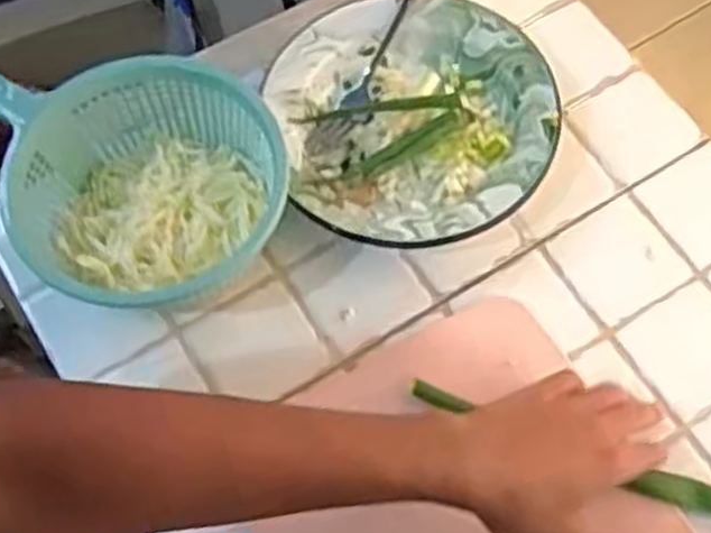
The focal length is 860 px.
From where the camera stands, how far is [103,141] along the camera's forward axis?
0.634 metres

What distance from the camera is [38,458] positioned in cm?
37.1

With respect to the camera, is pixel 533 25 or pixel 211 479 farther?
pixel 533 25

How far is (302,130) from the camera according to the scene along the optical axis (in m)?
0.660

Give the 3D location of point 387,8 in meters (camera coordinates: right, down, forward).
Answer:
(0.026, -0.197, 0.692)

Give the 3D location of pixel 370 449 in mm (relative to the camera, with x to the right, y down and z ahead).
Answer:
(8, 92, 427)

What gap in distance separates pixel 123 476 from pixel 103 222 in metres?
0.256

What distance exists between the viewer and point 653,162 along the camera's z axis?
65.9 centimetres

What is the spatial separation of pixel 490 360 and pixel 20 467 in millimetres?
321

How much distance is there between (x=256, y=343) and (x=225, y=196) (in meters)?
0.103

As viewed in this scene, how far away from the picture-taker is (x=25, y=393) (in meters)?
0.381

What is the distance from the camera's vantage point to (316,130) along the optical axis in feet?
2.191

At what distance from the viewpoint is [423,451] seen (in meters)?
0.432

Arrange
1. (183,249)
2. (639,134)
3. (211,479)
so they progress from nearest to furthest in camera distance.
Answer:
(211,479), (183,249), (639,134)

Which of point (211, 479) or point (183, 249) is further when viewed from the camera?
point (183, 249)

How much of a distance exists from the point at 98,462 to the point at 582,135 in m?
0.449

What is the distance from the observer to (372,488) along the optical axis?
17.00 inches

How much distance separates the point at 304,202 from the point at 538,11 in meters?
0.279

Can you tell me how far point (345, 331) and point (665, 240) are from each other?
0.243 meters

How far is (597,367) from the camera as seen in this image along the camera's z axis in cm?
58.1

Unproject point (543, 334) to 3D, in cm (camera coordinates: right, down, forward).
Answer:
(13.0, 4.8, 58.8)

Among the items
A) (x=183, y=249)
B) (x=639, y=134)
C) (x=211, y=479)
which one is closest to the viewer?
(x=211, y=479)
